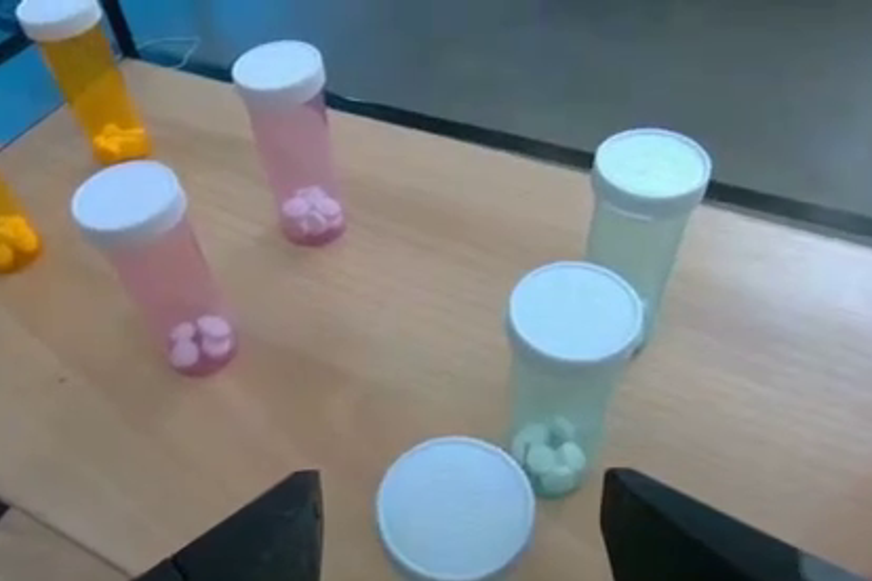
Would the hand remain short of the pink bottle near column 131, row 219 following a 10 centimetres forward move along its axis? No.
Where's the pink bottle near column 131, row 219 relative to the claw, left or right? left
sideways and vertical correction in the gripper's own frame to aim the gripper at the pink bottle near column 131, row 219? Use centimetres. 7.7 left and 3.5 up
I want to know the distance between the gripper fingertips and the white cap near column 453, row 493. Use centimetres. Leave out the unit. 0.5
